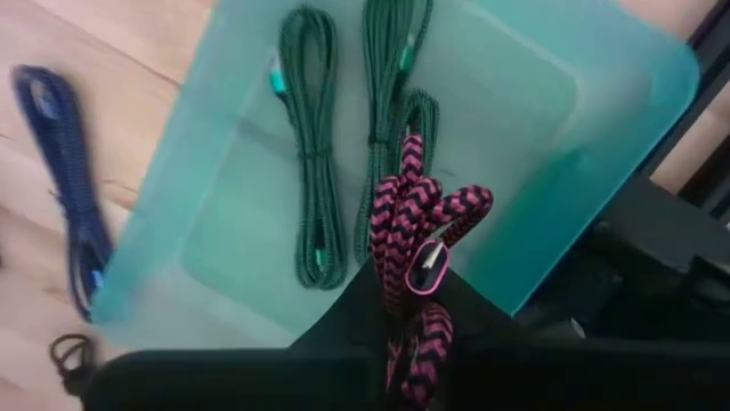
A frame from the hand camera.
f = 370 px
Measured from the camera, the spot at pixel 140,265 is 258 mm away.
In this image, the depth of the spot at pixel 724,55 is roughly 188 mm.
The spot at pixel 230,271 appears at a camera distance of 254 mm.
